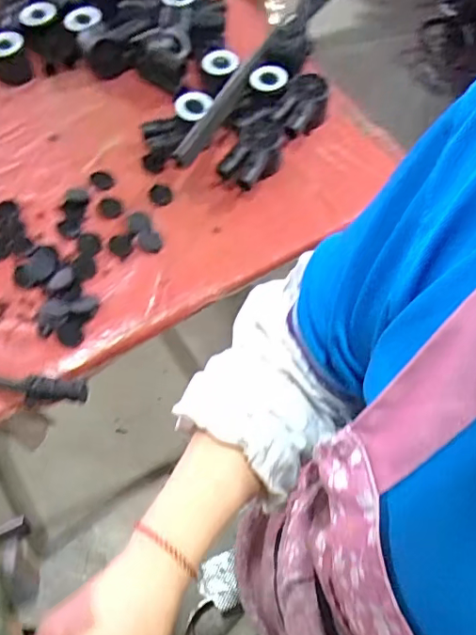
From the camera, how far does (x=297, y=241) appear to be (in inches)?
29.94

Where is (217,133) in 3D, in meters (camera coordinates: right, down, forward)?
(-0.029, -0.248, 0.843)

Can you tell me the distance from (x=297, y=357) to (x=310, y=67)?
0.70 metres

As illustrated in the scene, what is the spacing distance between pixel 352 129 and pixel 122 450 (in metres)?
1.02

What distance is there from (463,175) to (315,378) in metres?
0.16

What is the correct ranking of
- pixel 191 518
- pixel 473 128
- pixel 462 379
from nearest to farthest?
pixel 462 379 → pixel 473 128 → pixel 191 518

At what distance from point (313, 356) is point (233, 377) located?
0.191 feet

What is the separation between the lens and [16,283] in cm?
70.8

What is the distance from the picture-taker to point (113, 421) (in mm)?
1477

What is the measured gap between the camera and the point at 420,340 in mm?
224

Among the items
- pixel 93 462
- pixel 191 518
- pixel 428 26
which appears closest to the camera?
pixel 191 518

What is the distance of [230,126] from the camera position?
0.84m

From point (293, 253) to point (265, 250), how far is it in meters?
0.04

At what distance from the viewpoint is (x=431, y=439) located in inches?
7.93

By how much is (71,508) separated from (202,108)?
3.416ft

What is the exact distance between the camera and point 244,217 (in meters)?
0.77

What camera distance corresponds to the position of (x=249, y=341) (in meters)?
0.37

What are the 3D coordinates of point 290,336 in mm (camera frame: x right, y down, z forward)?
(35, 17, 355)

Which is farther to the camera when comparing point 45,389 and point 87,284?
point 87,284

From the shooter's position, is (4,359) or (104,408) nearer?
(4,359)

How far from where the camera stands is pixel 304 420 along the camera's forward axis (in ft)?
1.19

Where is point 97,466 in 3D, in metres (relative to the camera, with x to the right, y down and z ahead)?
(-0.398, 0.431, 1.424)
